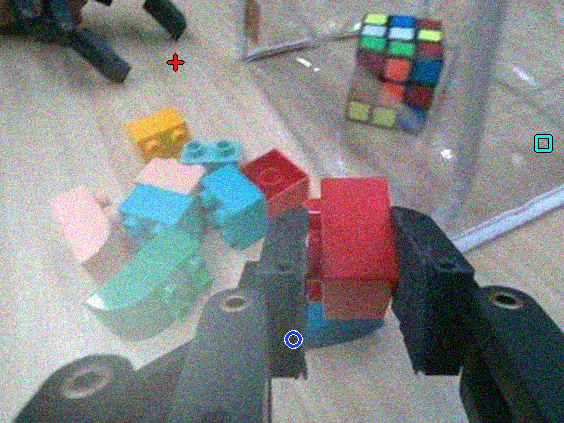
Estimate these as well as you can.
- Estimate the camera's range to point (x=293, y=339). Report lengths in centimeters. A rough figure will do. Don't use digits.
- Seven centimetres
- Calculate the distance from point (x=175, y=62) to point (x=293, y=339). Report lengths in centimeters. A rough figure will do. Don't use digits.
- Thirty-two centimetres
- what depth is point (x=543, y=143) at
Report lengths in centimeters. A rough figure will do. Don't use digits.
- Twenty-six centimetres
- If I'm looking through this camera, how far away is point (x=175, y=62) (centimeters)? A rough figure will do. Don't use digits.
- Thirty-four centimetres
